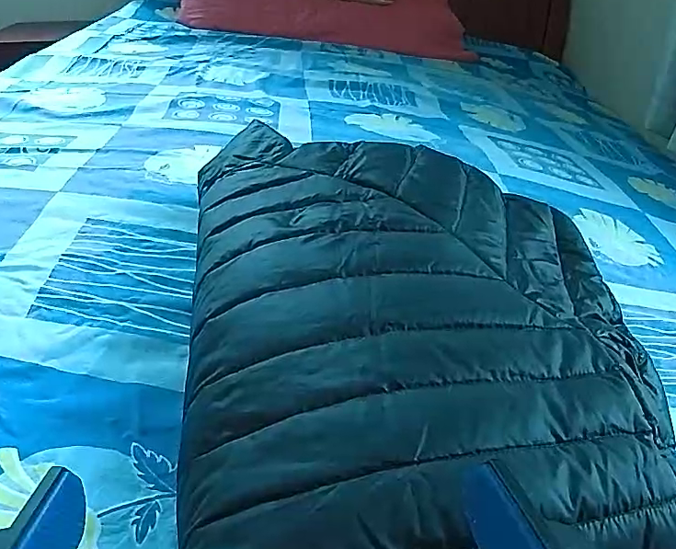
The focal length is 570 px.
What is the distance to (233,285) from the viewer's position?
30.6 centimetres

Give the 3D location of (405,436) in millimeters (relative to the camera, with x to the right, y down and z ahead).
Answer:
(27, 62, 212)

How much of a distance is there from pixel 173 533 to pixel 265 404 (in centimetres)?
8.6

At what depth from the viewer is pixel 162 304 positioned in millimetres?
386

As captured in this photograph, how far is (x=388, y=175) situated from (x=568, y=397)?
0.211m

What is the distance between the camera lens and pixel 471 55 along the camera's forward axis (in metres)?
1.499

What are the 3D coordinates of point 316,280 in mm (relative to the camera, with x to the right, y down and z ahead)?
(-11, 3, 296)

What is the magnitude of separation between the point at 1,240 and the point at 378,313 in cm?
32.8

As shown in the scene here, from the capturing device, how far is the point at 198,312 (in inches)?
12.12

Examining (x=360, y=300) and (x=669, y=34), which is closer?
(x=360, y=300)

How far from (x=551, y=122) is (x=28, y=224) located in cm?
101.4

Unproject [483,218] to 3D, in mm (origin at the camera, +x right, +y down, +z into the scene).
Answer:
(98, -38, 370)

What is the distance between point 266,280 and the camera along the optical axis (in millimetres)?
300

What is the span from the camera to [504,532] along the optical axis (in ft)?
0.305

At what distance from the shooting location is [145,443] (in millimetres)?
286

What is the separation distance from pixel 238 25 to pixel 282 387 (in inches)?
52.67

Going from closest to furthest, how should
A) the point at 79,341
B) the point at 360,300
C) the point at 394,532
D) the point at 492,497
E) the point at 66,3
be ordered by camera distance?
the point at 492,497, the point at 394,532, the point at 360,300, the point at 79,341, the point at 66,3

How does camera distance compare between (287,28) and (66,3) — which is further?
(66,3)

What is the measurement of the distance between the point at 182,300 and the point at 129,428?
0.407ft

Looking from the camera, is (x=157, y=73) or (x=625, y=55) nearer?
(x=157, y=73)

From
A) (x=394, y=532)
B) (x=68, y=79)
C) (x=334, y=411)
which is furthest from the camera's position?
(x=68, y=79)

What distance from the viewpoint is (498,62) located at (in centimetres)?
158.2

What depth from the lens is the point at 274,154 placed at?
43.8 centimetres
